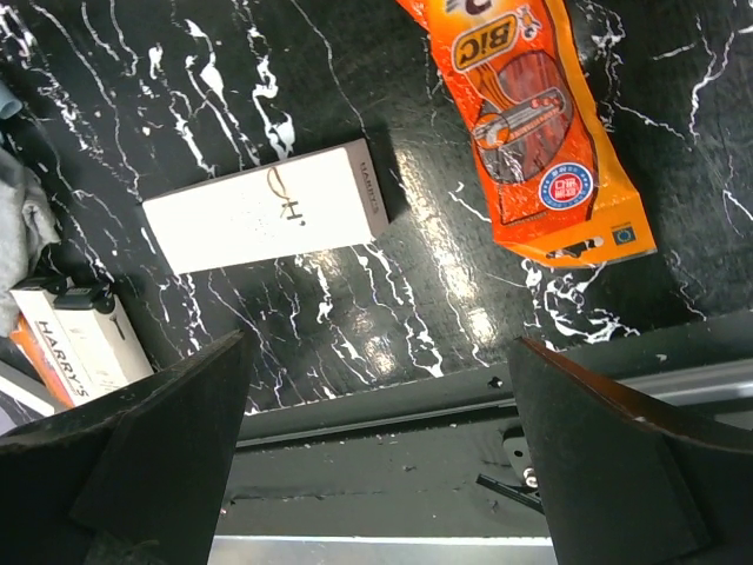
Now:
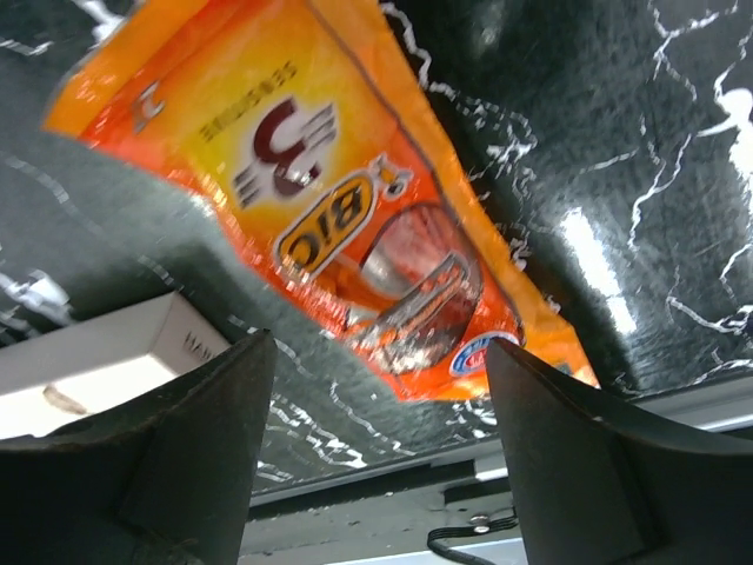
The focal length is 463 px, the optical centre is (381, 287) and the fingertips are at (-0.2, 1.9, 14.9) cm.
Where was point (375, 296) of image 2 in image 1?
[502, 96]
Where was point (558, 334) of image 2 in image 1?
[626, 192]
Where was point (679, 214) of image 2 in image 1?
[729, 103]
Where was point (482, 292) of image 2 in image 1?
[572, 124]
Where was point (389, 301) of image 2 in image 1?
[509, 103]
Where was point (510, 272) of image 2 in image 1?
[593, 120]
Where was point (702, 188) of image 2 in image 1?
[746, 80]
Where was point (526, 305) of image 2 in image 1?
[602, 149]
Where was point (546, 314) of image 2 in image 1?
[618, 167]
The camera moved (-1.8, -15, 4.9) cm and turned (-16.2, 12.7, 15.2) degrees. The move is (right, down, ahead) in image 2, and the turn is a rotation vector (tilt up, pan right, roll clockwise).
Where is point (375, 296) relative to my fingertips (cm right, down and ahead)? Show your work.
In image 1: (502, 96)
Lens distortion: small
Without the rotation = (502, 96) rotated by (16.2, -12.7, -15.2) degrees = (328, -92)
Shift in y = -92 - 296 = -388 px
Pixels from centre = -92 - 287 = -379 px
Depth = (focal length * move down - pixels from centre * move ahead) / shift = (463 * (-15) - (-379) * 4.9) / (-388) = (-6945 - (-1857.1)) / (-388) = -5087.9 / (-388) = 13.1 cm
Right of the camera = (x - centre x) * depth / focal length = (375 - 381) * 13.1 / 463 = -0.2 cm
Down from the camera = (y - centre y) * depth / focal length = (296 - 287) * 13.1 / 463 = 0.3 cm
From the fingertips = (right, down, depth) - fingertips = (-0.2, 0.3, 13.1) - (-0.2, 1.9, 14.9) = (0.0, -1.6, -1.8) cm
Would closing now pinch that exact spot? no
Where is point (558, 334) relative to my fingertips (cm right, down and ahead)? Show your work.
In image 1: (626, 192)
Lens distortion: small
Without the rotation = (626, 192) rotated by (16.2, -12.7, -15.2) degrees = (477, 7)
Shift in y = 7 - 334 = -327 px
Pixels from centre = 7 - 287 = -280 px
Depth = (focal length * move down - pixels from centre * move ahead) / shift = (463 * (-15) - (-280) * 4.9) / (-327) = (-6945 - (-1372)) / (-327) = -5573 / (-327) = 17.0 cm
Right of the camera = (x - centre x) * depth / focal length = (558 - 381) * 17.0 / 463 = 6.5 cm
Down from the camera = (y - centre y) * depth / focal length = (334 - 287) * 17.0 / 463 = 1.7 cm
From the fingertips = (right, down, depth) - fingertips = (6.5, 1.7, 17.0) - (-0.2, 1.9, 14.9) = (6.7, -0.2, 2.1) cm
Would closing now pinch that exact spot? no
